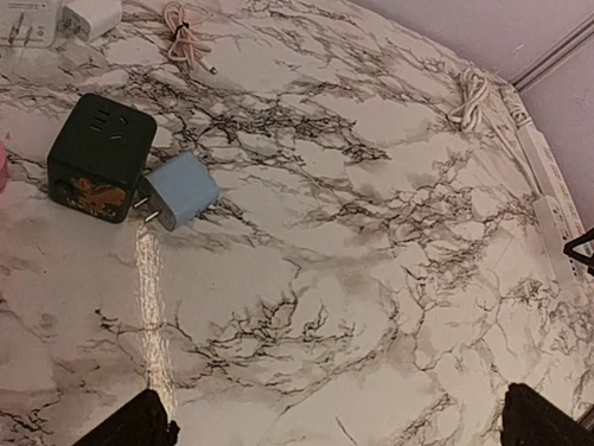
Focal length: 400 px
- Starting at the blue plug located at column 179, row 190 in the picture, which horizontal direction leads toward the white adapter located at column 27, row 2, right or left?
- Left
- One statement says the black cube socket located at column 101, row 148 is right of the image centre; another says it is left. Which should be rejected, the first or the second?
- The first
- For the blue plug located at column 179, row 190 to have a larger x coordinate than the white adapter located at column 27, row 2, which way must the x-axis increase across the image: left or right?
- Right
